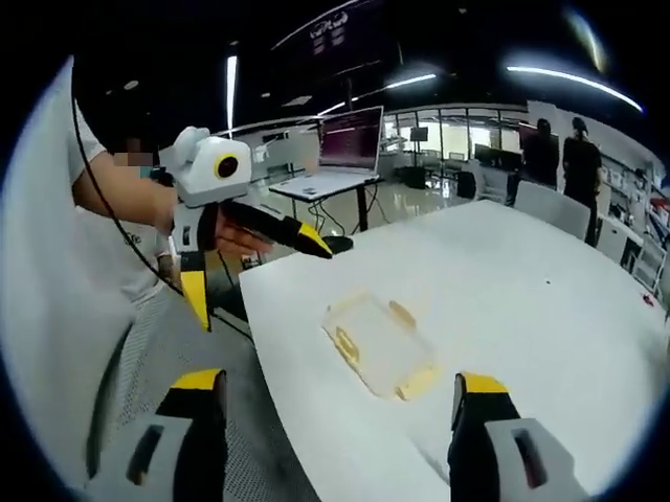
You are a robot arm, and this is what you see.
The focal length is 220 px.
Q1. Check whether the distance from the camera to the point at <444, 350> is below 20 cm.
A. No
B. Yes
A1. A

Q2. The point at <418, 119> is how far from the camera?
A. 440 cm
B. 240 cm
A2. A

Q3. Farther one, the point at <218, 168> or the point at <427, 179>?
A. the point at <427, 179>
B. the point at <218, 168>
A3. A

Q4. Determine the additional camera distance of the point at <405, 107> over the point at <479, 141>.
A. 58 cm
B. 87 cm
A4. A

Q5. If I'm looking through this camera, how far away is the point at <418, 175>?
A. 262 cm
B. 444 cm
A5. B

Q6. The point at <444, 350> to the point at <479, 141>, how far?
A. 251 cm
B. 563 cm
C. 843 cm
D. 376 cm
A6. B

